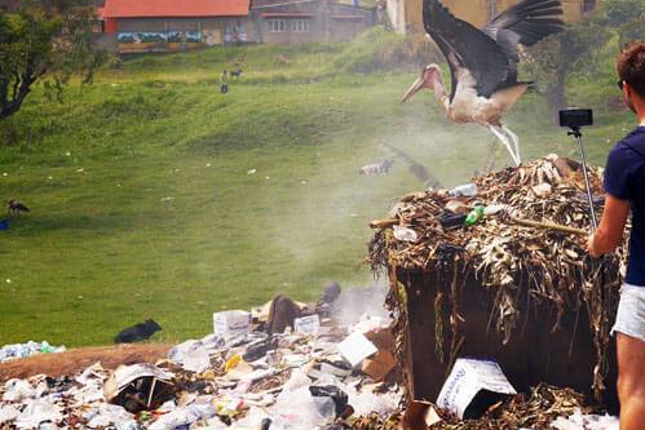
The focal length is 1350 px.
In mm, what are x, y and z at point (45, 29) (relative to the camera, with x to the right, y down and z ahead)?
(-6210, -4208, 31142)

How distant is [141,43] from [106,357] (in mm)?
44233

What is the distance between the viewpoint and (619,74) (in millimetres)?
5175

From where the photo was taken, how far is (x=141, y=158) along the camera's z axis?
117 feet

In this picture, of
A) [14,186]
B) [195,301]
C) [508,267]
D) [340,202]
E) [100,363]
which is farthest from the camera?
[14,186]

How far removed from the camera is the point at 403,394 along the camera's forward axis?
7753mm

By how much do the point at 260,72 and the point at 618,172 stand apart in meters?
40.2

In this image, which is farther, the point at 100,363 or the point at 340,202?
the point at 340,202

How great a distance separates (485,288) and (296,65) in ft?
127

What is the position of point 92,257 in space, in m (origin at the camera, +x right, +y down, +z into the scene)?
(-4.09, 0.75, 24.72)

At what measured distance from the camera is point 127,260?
950 inches

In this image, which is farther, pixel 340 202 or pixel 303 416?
pixel 340 202

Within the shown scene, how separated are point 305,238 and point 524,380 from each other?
17.3 metres

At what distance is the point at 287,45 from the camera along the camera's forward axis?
164 feet

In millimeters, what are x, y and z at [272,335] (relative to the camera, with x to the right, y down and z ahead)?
(-390, 941, 10725)

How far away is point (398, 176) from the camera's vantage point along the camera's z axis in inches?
1126

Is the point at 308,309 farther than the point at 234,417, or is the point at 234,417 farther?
the point at 308,309

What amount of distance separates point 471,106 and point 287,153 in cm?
2184

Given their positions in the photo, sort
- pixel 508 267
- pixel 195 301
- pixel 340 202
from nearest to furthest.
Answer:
pixel 508 267 → pixel 195 301 → pixel 340 202

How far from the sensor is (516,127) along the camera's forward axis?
32739mm

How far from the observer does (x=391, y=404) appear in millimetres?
7844

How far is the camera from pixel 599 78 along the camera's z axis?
35972 millimetres

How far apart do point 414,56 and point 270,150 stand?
33.4ft
